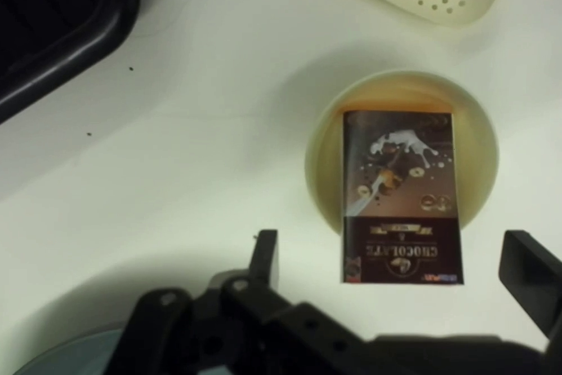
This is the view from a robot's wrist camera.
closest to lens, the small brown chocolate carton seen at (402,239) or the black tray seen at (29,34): the small brown chocolate carton
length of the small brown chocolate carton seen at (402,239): 7 centimetres
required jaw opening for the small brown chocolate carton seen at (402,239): 4 centimetres
